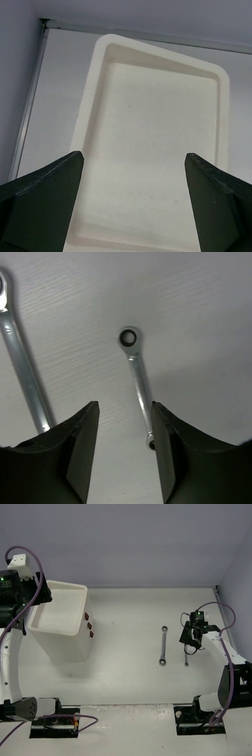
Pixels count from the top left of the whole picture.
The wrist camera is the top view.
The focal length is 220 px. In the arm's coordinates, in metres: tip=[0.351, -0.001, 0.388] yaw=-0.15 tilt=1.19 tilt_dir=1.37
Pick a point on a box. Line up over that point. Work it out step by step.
Box: pixel (90, 105)
Where the gripper would land: (124, 176)
Offset right in the picture ~ -0.043 m
Offset up in the picture ~ 0.078 m
Picture right, in the arm's axes = (cos(yaw), sin(yaw)) = (cos(-0.15), sin(-0.15)) = (0.989, -0.149)
Picture up, in the arm's axes = (-sin(yaw), cos(yaw)) = (0.149, 0.989)
Move = offset right * picture right + offset up * picture up = -0.043 * (0.989, -0.149) + 0.078 * (0.149, 0.989) = (-0.031, 0.084) m
Goal = tip + move = (0.351, -0.001) + (-0.031, 0.084) = (0.320, 0.083) m
Distance to move = sqrt((-0.031)**2 + 0.084**2) = 0.090 m
Already lined up (within 0.02 m)? 0.090 >= 0.02, so no
